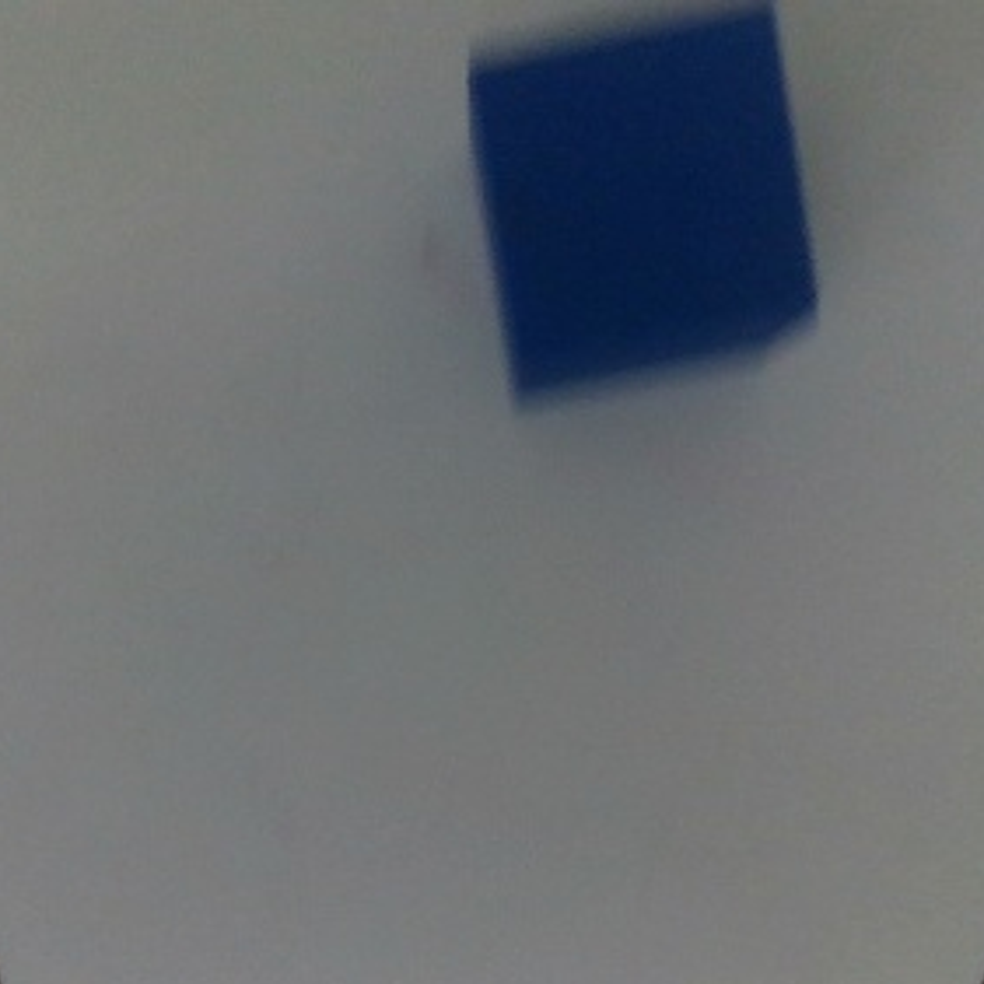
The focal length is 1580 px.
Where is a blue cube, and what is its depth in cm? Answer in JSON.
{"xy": [632, 124], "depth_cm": 26.0}
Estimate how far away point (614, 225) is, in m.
0.260
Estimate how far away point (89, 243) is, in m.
0.317
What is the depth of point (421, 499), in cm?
31.4
